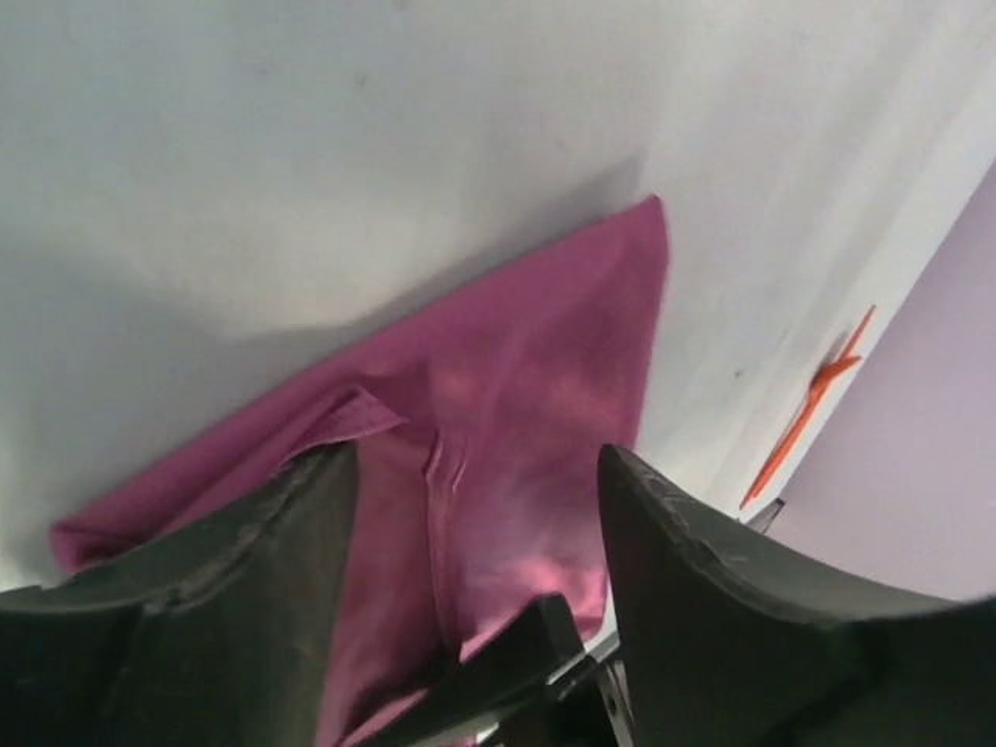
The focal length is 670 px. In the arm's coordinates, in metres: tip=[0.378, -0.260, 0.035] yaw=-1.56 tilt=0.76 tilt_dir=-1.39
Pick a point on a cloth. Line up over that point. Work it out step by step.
Cloth: at (480, 397)
Where the gripper would land: (412, 404)
Error right in the image: about 0.019 m
Error up in the image: about -0.009 m
Image right, in the arm's axes = (cos(yaw), sin(yaw)) = (cos(-1.56), sin(-1.56)) = (0.011, -1.000)
Image up, in the arm's axes = (-sin(yaw), cos(yaw)) = (1.000, 0.011)
Move = error right * image right + error up * image up = 0.019 * (0.011, -1.000) + (-0.009) * (1.000, 0.011) = (-0.009, -0.019) m
New position = tip + move = (0.378, -0.260) + (-0.009, -0.019) = (0.369, -0.279) m
Distance to move = sqrt((-0.009)^2 + (-0.019)^2) = 0.021 m
Lined up already (within 0.02 m)? 0.021 >= 0.02, so no
